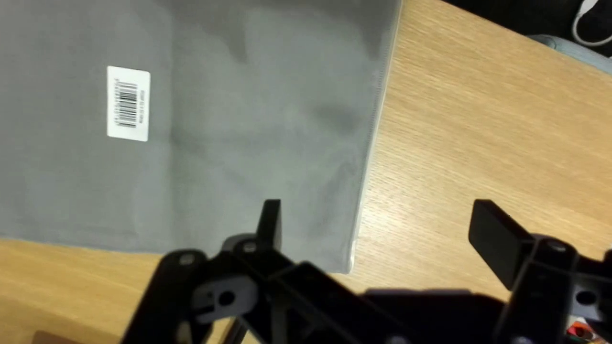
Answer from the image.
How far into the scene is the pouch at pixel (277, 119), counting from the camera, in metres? 0.287 metres
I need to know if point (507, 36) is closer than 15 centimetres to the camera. no
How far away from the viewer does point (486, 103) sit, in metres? 0.292 metres
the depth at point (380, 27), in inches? 10.5 inches
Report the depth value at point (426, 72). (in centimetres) 28.4 centimetres
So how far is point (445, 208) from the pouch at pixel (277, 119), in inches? 6.9 inches
